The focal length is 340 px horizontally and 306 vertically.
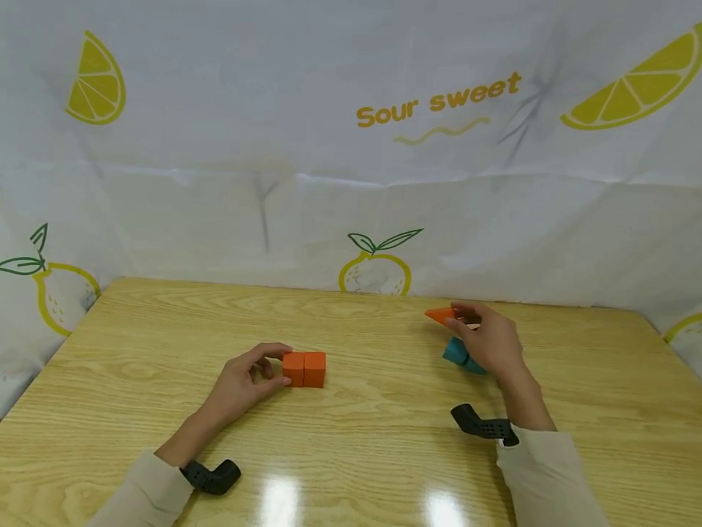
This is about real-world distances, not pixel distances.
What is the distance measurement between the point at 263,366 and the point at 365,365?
0.159m

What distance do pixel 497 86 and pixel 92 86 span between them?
464 mm

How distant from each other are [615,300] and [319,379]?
0.546 meters

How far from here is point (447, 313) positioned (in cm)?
56.1

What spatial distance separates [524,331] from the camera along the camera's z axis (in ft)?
2.042

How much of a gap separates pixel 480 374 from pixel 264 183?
0.452m

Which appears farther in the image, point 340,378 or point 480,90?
point 340,378

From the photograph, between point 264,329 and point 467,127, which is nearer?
point 467,127

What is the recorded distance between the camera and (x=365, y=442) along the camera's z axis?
452mm

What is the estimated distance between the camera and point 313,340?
566mm

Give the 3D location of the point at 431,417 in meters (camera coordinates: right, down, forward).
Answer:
(0.108, 0.234, 0.490)

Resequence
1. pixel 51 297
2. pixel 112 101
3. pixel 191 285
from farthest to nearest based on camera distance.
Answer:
pixel 191 285
pixel 51 297
pixel 112 101

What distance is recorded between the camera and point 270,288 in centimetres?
65.9

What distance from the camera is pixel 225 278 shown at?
0.648 metres

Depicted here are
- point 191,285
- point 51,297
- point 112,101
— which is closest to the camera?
point 112,101

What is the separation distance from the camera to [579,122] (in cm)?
44.2

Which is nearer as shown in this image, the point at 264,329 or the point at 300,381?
the point at 300,381

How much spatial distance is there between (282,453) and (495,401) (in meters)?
0.306

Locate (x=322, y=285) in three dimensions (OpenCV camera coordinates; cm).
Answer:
(-5.6, 4.7, 65.8)

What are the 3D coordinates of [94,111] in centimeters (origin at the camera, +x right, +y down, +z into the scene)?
(-32.5, -21.5, 39.3)

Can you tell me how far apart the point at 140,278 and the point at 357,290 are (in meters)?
0.436

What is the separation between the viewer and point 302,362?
470 millimetres

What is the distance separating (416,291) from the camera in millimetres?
673
